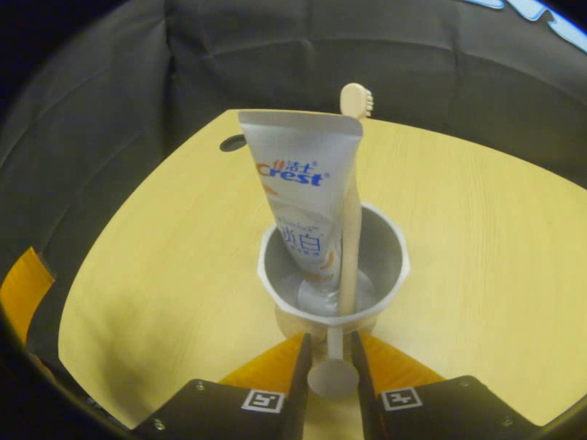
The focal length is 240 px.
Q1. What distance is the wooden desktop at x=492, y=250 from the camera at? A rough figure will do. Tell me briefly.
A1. 21 centimeters from the camera.

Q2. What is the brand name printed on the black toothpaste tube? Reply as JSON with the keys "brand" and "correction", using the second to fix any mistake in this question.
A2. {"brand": "Crest", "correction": "The tube is white or silvery, not black."}

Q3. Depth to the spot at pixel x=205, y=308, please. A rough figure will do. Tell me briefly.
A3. Roughly 24 centimeters.

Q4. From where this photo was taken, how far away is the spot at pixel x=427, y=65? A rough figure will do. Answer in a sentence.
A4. It's about 27 centimeters away.

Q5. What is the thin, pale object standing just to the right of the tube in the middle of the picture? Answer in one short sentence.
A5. It is a toothbrush with its bristles at the top.

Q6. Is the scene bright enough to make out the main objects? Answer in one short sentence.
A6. Yes, the lighting is bright enough to see the main objects clearly.

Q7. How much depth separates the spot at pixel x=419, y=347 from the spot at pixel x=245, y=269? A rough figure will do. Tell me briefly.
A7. 9 centimeters more distance.

